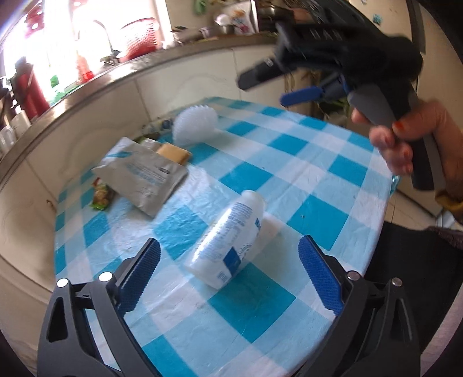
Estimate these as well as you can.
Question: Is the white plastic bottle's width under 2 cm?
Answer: No.

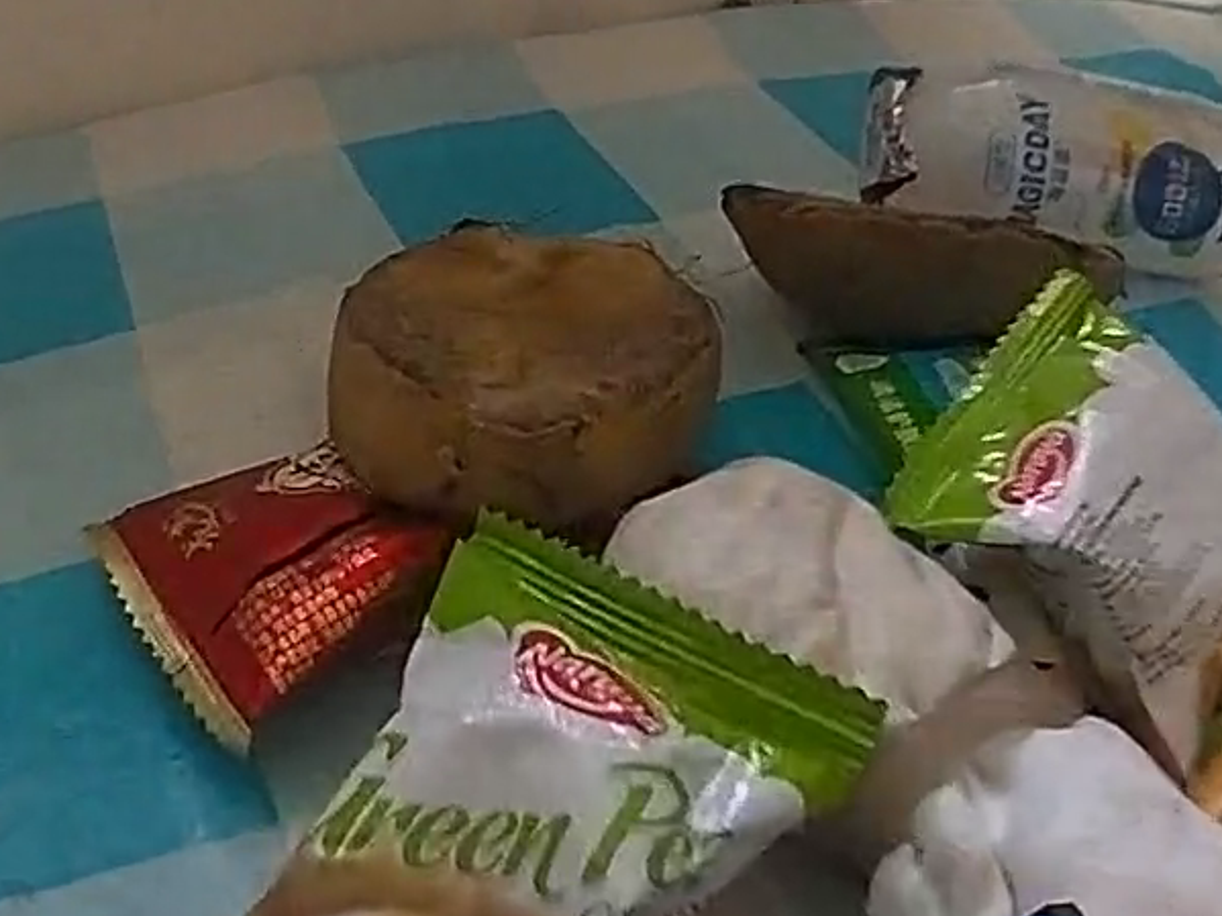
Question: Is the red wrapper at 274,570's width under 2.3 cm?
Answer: No.

